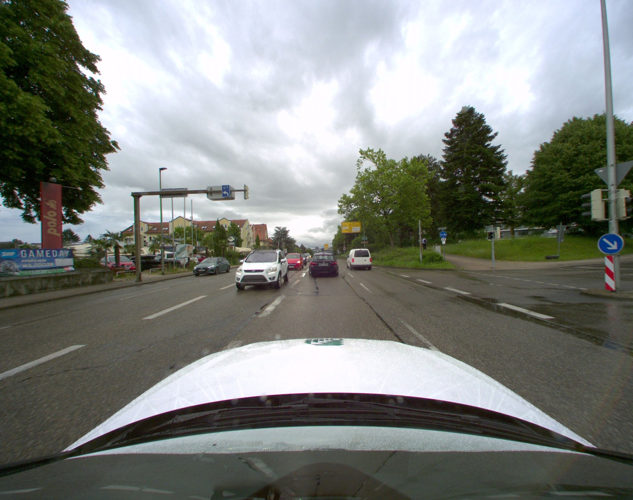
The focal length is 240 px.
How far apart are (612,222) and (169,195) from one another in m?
41.2

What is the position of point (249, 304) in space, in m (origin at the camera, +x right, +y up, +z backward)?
(-2.11, -1.62, -6.98)

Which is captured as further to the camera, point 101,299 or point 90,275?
point 90,275

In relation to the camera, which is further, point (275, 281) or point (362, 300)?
point (275, 281)

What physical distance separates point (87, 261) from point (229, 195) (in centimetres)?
863

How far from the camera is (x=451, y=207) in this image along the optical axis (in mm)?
34886

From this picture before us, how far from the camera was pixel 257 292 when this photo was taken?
9.10 meters

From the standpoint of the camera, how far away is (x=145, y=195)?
15011mm

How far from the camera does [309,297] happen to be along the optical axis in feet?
26.0

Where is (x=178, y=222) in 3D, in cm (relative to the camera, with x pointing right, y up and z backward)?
(-4527, 819, -7551)

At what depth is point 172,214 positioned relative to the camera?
73.0 ft

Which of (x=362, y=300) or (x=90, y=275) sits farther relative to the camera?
(x=90, y=275)

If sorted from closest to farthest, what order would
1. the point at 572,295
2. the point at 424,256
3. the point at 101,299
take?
1. the point at 572,295
2. the point at 101,299
3. the point at 424,256

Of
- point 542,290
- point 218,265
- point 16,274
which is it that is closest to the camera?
point 542,290

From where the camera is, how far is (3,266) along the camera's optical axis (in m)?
9.88

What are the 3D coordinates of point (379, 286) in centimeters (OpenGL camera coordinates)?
(244, -157, -991)

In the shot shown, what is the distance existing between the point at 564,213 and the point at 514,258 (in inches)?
543

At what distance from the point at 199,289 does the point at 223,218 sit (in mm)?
72959

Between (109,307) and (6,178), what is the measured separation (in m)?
12.0

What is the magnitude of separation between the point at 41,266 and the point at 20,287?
4.17 feet

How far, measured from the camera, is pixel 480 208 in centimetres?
3161

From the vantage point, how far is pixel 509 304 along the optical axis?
250 inches

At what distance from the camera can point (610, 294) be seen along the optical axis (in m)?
6.68
